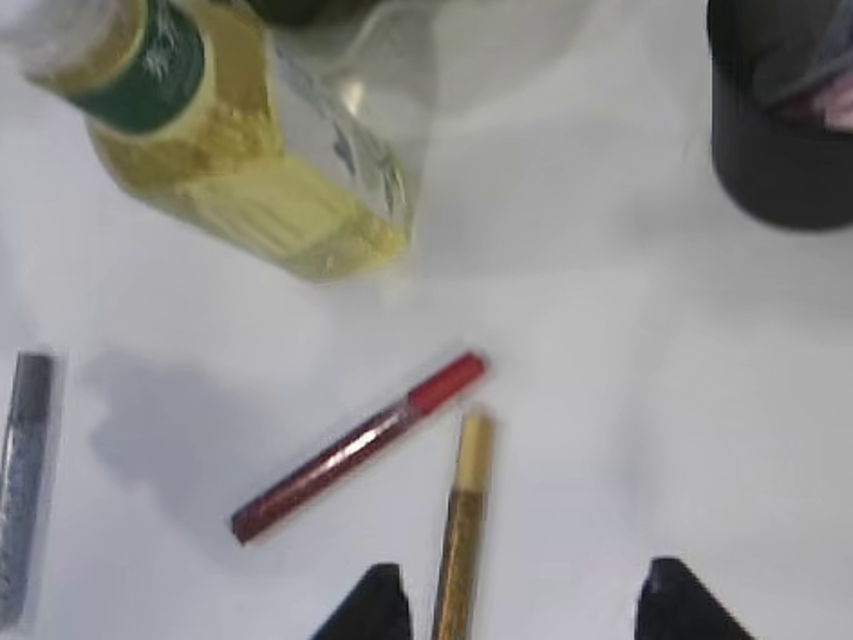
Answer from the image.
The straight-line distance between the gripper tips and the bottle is 198 mm.
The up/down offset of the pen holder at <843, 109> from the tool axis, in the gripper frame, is 43 mm up.
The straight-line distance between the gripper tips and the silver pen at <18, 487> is 367 mm.
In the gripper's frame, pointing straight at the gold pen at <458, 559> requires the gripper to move down.
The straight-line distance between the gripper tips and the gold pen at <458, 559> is 237 mm.
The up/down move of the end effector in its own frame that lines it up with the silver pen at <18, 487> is 131 mm down.
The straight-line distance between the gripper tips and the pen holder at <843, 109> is 200 mm.
